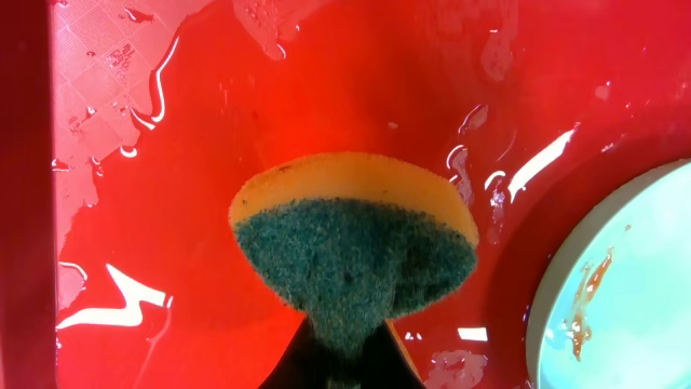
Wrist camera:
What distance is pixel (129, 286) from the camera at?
139 mm

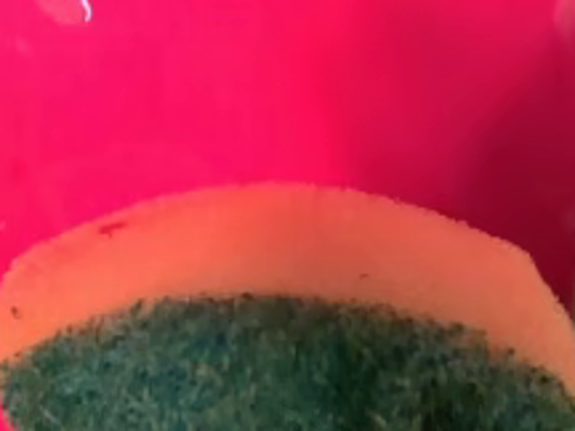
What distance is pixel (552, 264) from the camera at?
159 mm

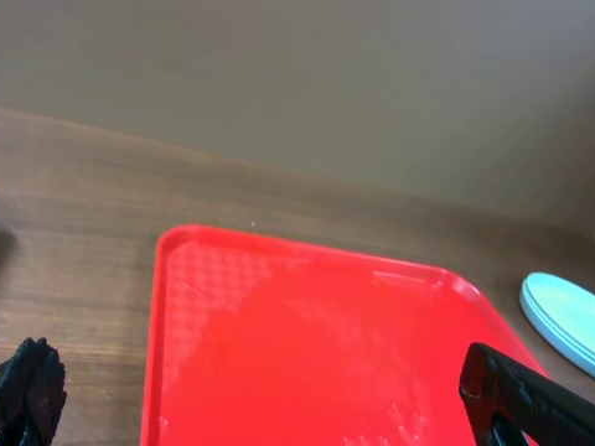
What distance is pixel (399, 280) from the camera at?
508 mm

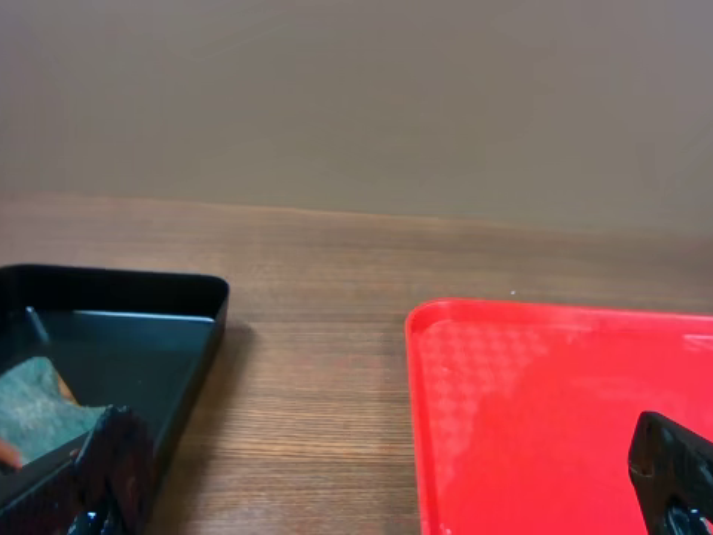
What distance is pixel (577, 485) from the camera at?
280 mm

